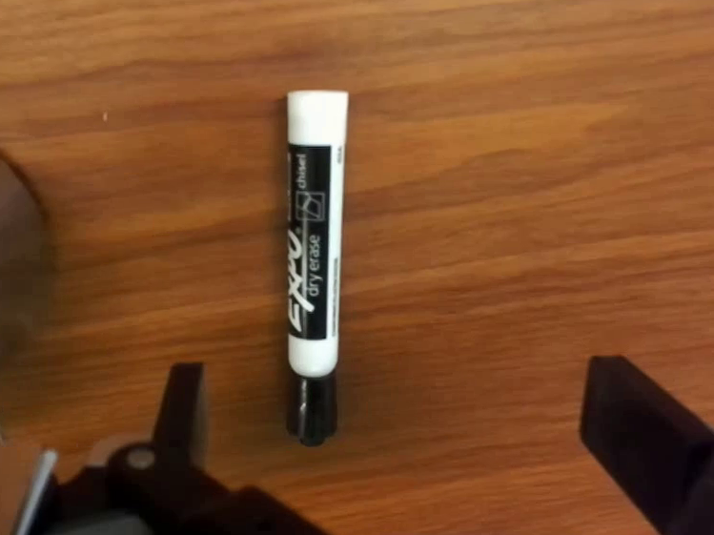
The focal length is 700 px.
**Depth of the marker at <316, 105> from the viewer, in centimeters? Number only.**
20.9

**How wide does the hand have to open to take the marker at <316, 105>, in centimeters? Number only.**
1.7

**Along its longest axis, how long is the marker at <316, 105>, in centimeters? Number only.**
12.3

